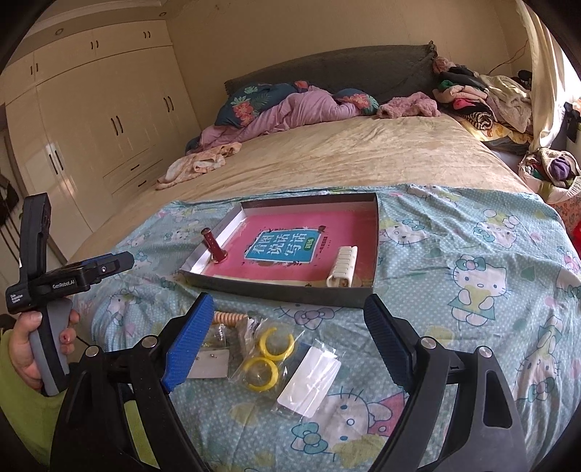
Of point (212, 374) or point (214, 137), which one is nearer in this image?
point (212, 374)

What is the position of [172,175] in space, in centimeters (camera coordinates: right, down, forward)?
(-64.6, -34.9, 108.6)

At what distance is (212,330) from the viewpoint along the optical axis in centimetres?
25.7

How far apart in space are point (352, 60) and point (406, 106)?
0.801 m

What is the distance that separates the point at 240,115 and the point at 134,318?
4.588 feet

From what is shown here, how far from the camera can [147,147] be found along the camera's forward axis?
199.0 centimetres

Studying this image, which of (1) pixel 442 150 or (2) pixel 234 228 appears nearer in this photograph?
(2) pixel 234 228

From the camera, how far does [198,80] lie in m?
2.167

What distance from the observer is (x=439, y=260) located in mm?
260

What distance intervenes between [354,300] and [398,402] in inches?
5.02

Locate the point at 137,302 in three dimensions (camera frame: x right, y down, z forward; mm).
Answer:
(-295, 125, 352)

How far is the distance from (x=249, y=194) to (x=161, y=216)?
0.330 meters

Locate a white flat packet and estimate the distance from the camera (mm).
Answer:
[309, 381], 182 mm

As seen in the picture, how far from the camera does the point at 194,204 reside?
673mm

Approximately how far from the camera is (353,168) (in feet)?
1.968

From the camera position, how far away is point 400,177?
0.502m

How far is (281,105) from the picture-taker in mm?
1361

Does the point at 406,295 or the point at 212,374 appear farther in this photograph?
the point at 406,295
